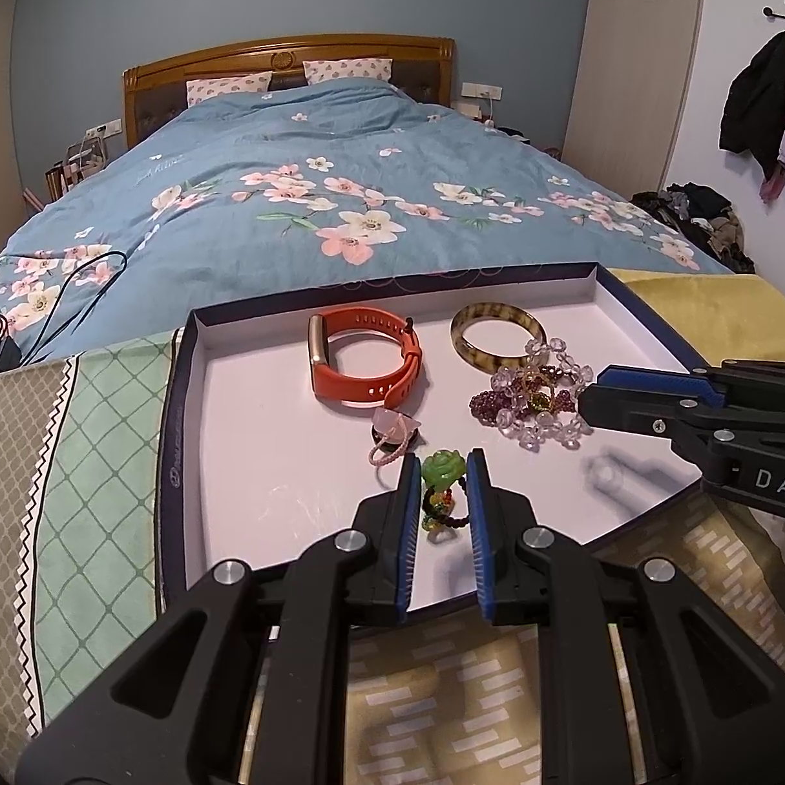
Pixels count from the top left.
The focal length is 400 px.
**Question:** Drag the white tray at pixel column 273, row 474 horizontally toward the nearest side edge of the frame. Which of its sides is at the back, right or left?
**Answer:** Right

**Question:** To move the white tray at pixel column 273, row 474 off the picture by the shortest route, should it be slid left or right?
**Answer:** Left

